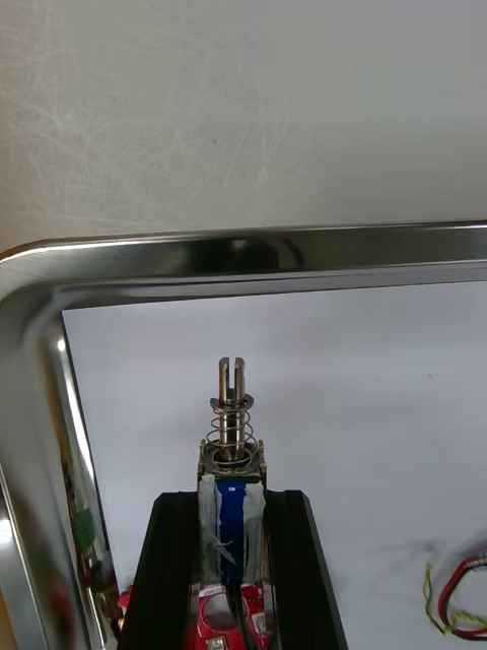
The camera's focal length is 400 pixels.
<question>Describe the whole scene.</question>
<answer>A shiny metal tray lined with a white sheet rests on a pale, scratched surface. Two black fingers reach in from the bottom edge, with a metal plunger, coiled spring and blue-wrapped body between them. Red parts show near the bottom, and loose red, yellow and dark wires lie at the lower right.</answer>
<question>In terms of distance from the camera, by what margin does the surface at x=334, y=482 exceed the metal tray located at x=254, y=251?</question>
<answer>0.058 m</answer>
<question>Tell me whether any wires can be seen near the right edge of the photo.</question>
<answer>Yes, a few thin wires are visible near the lower right edge.</answer>
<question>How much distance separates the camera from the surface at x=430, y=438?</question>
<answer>0.159 m</answer>
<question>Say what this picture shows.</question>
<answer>A spring-loaded metal plunger device with a blue-wrapped body sits between two black gripper fingers above a shiny metal tray lined with white paper.</answer>
